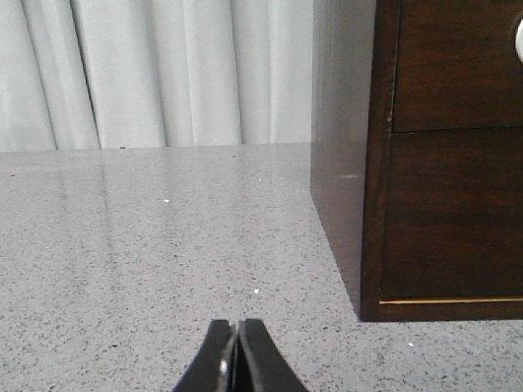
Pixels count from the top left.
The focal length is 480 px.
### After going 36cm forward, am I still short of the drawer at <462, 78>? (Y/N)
N

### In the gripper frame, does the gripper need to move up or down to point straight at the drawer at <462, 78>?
up

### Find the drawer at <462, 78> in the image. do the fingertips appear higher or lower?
lower

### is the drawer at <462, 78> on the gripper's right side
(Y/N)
Y

